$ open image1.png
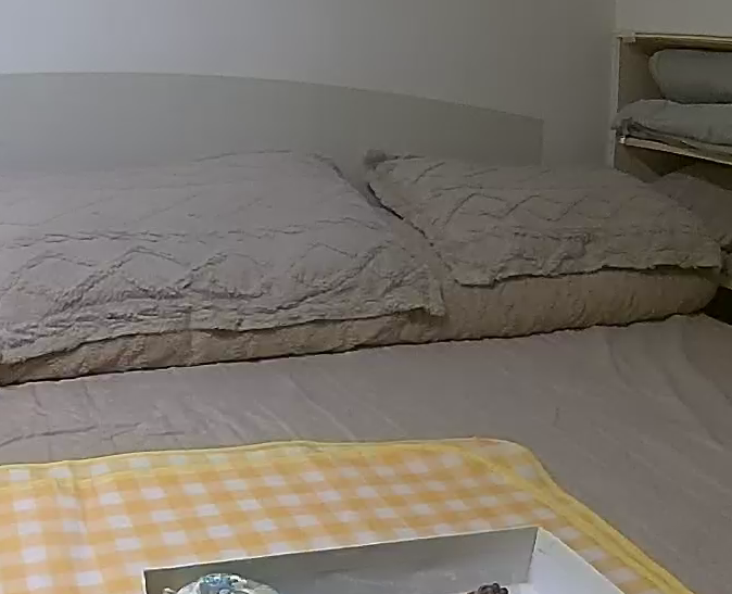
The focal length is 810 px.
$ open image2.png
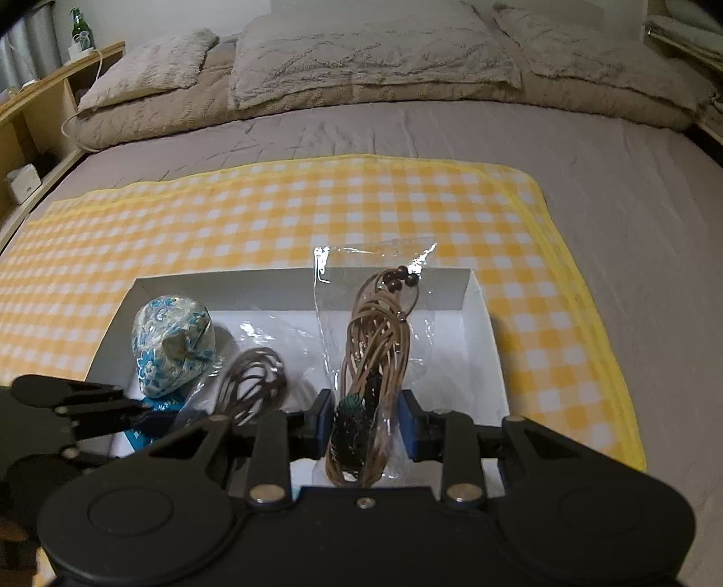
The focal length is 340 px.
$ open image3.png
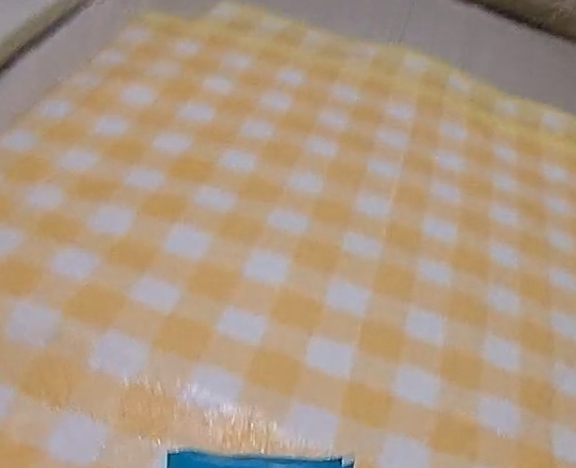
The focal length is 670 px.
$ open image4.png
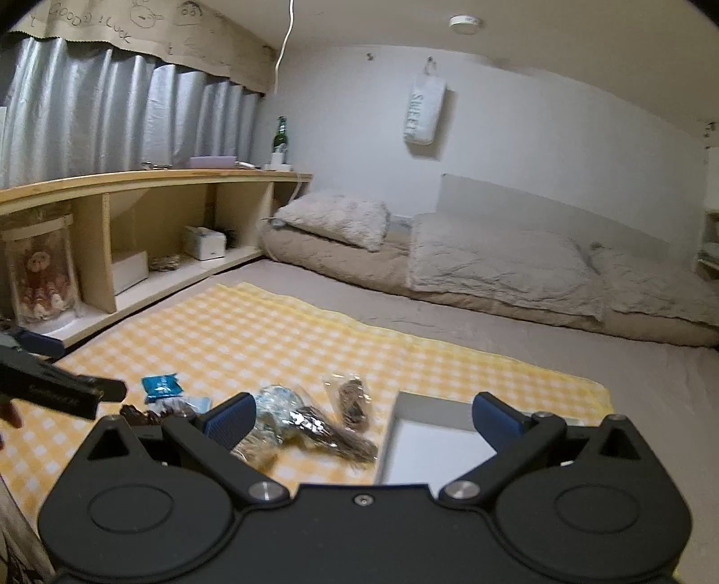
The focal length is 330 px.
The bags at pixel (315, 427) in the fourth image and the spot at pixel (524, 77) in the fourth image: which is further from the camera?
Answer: spot at pixel (524, 77) in the fourth image
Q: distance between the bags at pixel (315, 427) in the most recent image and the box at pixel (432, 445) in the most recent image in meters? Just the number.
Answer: 0.17
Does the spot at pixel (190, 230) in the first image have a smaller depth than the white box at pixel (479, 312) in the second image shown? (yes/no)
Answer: no
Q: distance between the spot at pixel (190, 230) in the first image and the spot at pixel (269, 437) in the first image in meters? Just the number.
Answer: 0.45
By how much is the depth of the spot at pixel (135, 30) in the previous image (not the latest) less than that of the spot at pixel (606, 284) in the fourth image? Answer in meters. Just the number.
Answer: 0.54
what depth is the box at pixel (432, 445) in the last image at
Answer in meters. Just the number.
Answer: 0.45
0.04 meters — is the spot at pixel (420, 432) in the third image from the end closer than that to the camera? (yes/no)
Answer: no
